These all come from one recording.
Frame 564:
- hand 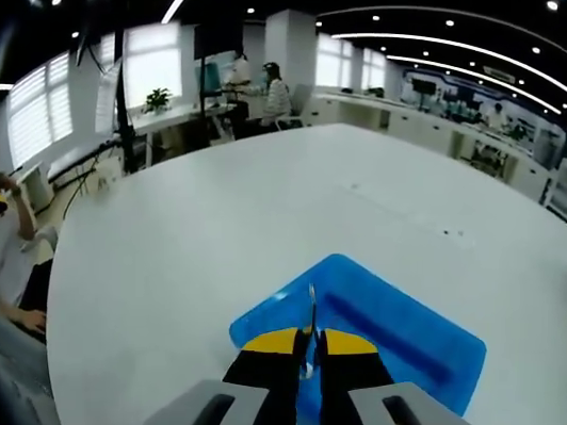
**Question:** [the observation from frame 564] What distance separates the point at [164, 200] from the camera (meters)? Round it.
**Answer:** 0.4 m

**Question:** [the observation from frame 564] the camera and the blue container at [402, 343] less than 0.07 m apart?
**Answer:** No

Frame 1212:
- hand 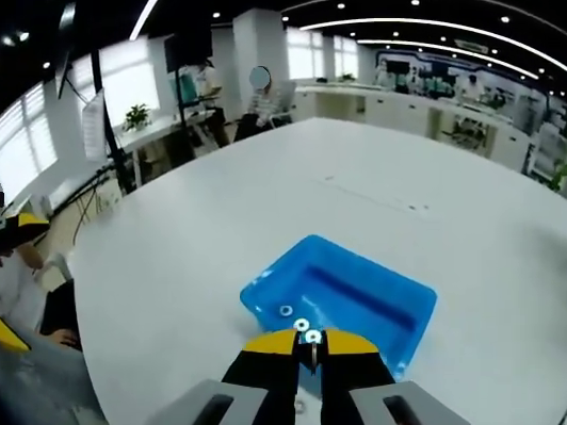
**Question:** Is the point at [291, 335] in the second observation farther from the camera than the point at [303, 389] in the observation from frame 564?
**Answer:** No

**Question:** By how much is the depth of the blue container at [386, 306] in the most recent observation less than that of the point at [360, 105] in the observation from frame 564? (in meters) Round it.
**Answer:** 2.4 m

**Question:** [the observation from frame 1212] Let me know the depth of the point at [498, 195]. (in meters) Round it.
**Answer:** 0.4 m

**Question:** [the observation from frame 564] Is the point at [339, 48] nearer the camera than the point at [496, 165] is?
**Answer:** No

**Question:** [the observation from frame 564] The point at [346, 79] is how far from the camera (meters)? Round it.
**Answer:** 5.0 m

